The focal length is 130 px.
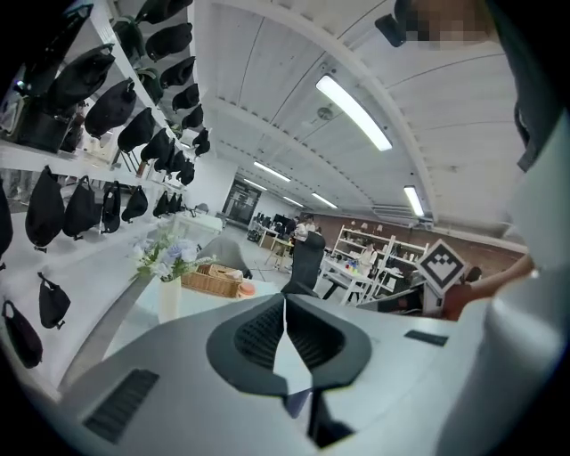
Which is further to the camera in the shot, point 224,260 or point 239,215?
point 239,215

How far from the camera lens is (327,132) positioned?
2083 mm

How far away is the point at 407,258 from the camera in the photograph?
9.355ft

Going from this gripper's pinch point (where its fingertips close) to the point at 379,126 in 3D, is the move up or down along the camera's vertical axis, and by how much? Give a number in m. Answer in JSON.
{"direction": "up", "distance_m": 1.261}

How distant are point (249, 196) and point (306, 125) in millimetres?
3553

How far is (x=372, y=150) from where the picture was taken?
2022mm

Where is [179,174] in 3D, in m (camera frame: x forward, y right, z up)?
(1.229, -1.187, 0.610)

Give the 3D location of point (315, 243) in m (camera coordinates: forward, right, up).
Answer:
(1.520, 0.357, -0.179)

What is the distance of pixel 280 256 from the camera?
13.098 ft

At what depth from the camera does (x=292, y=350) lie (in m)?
0.426

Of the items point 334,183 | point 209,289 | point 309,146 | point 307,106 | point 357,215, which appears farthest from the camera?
point 357,215

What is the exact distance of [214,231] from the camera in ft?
5.282

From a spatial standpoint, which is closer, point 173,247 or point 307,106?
point 173,247

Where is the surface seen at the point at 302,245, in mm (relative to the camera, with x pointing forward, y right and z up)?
(1444, 191, -189)

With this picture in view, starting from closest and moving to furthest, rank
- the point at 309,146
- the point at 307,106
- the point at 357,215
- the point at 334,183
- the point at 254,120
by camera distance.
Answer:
the point at 307,106
the point at 254,120
the point at 309,146
the point at 334,183
the point at 357,215

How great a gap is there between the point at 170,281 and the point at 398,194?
431.6 centimetres

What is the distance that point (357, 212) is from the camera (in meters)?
4.643

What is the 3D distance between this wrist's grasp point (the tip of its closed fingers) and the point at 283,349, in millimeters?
524

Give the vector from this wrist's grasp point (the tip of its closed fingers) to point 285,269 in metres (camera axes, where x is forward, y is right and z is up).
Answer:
(3.558, 0.011, -1.107)

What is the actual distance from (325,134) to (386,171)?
1533mm

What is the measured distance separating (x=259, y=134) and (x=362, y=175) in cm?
272.4

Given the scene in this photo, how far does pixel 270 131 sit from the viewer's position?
2448 millimetres

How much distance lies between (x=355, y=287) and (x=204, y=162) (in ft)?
19.743

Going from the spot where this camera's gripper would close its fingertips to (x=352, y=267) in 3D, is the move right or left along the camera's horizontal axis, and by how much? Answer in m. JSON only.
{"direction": "right", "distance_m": 1.287}

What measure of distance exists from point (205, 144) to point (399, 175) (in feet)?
11.600

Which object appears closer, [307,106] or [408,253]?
[307,106]

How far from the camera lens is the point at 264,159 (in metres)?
4.290
